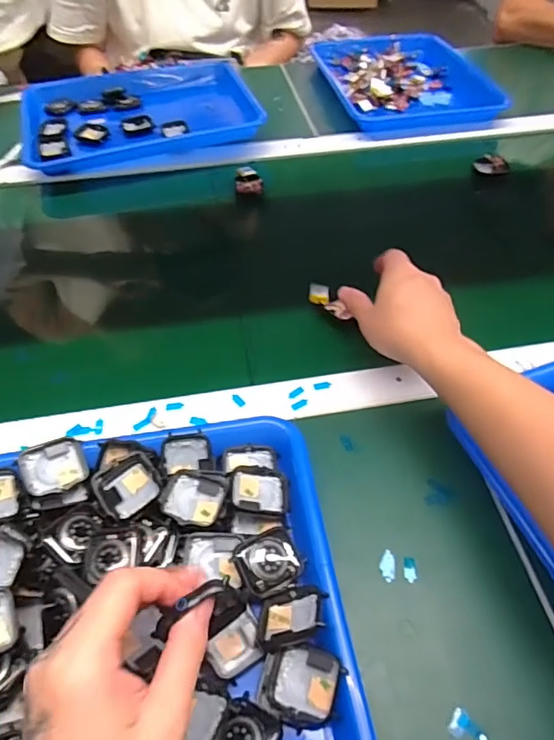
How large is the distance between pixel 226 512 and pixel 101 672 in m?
0.159

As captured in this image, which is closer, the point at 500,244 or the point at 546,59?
the point at 546,59

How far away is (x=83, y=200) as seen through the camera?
2.363 ft

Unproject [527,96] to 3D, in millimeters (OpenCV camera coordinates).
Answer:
(506, -552, 1036)

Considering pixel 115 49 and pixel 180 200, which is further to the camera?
pixel 115 49

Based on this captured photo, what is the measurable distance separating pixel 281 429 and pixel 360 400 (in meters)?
0.085

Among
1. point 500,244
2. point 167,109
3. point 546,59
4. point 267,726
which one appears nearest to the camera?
point 267,726

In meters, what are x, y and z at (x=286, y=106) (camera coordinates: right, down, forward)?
(0.015, -0.404, 0.787)

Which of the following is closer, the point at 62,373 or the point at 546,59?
the point at 546,59

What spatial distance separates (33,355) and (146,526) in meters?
1.069

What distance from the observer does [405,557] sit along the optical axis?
37.0cm

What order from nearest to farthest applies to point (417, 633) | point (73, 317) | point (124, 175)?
point (417, 633) → point (124, 175) → point (73, 317)

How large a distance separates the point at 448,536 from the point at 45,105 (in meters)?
0.790

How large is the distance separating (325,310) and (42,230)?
934mm

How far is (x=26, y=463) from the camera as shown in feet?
1.206

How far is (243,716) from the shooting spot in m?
0.292

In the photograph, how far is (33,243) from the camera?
1176 millimetres

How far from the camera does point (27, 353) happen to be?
4.143ft

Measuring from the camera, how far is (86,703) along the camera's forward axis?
8.40 inches

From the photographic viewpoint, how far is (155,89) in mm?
804

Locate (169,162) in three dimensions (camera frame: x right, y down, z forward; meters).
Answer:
(-0.150, -0.289, 0.716)

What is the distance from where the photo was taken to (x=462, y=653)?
1.096 feet

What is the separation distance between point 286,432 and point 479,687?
20.7 cm
